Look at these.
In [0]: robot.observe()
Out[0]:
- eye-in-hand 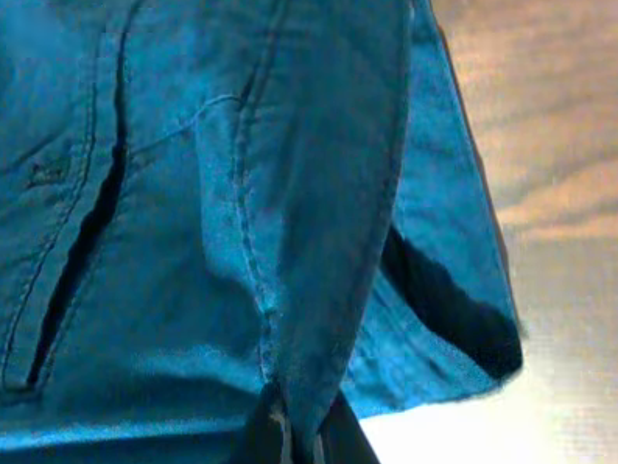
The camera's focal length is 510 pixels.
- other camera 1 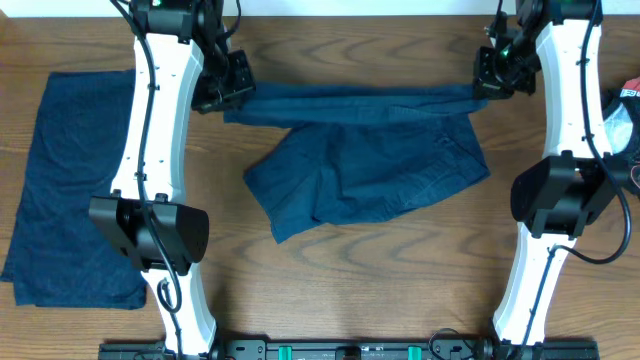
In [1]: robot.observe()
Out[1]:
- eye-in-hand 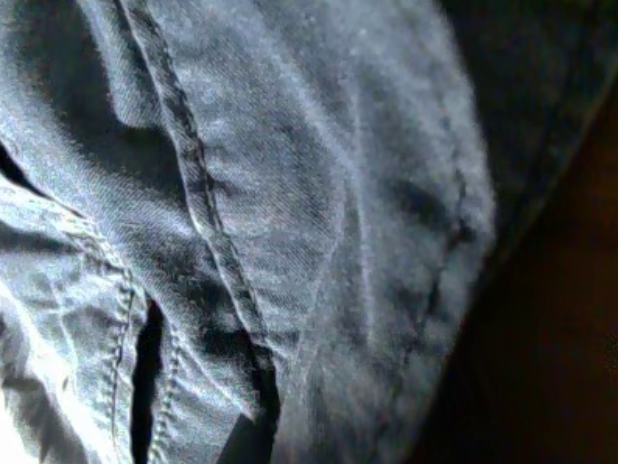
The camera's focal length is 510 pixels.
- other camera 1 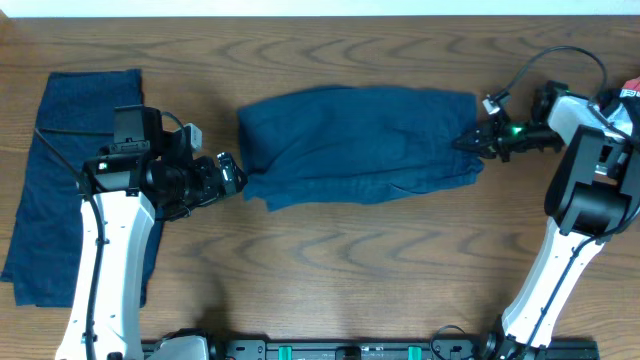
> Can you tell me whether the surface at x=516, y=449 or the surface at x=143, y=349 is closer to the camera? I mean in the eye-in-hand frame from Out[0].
The surface at x=143, y=349.
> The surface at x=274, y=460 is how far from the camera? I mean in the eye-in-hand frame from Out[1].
7 centimetres.
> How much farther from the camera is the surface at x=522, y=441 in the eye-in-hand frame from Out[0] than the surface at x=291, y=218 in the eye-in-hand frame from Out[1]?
18 centimetres.
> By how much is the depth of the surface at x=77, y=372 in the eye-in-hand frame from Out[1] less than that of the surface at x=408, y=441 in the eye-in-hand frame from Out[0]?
14 centimetres.
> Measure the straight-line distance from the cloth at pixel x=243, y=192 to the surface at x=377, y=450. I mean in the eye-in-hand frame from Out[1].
5 centimetres.
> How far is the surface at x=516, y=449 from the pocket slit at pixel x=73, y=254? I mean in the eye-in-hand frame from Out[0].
26 centimetres.
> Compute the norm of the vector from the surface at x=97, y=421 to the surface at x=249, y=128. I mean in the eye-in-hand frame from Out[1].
11 centimetres.
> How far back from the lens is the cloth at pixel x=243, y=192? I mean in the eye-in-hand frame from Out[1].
10 centimetres.
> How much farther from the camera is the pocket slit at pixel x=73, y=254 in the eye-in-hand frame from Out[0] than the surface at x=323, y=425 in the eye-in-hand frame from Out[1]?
17 centimetres.
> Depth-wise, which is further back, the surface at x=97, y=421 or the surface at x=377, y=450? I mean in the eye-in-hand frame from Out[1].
The surface at x=97, y=421.
